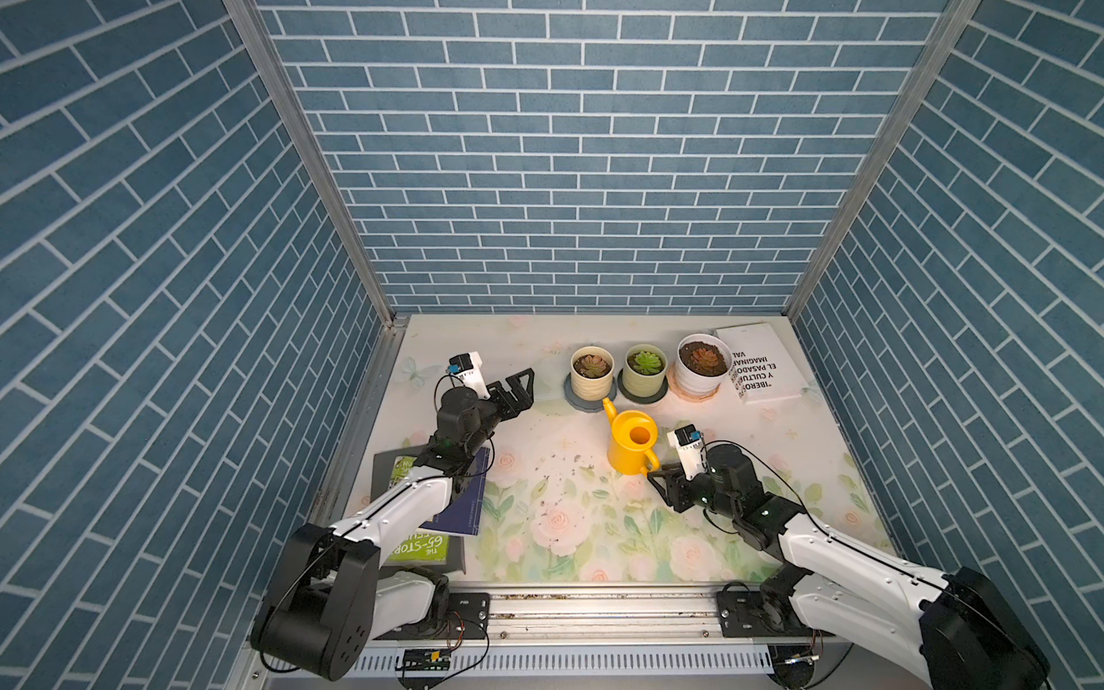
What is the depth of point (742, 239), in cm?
108.1
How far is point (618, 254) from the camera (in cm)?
111.2
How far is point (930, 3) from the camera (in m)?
0.726
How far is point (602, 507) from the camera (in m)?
0.881
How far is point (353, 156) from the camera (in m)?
0.912
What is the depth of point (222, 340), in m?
0.678
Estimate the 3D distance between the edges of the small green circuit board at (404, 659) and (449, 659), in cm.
7.9
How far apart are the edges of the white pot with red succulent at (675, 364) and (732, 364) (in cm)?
15.4
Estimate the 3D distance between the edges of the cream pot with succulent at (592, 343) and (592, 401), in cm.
13.9
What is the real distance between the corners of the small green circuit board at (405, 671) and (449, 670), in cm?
7.6
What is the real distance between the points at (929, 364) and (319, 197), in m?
1.298
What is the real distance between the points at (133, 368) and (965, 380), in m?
1.239
